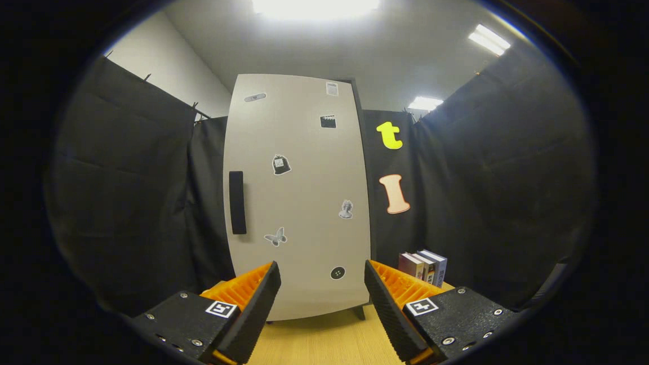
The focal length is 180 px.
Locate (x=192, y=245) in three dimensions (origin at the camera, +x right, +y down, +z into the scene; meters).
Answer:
(-0.838, 0.456, 0.888)

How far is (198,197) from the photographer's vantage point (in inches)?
39.50

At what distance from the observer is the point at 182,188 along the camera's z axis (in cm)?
90.8

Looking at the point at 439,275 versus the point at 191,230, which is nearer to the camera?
the point at 439,275

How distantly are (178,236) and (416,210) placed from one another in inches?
68.84

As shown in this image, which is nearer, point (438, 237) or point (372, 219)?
point (372, 219)

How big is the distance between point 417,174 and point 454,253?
88.4 centimetres

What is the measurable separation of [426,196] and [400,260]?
0.911 metres

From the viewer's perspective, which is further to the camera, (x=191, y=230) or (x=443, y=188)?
(x=443, y=188)

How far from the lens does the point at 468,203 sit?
1.011 meters

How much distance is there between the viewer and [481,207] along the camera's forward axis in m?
0.887

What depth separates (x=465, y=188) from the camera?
3.501ft

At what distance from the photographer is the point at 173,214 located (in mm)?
795

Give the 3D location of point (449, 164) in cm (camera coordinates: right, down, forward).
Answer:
(102.7, -17.9, 127.0)

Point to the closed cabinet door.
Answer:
[297,195]

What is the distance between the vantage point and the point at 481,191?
2.987 feet

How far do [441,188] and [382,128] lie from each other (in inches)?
38.16

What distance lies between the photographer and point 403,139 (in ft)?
5.819
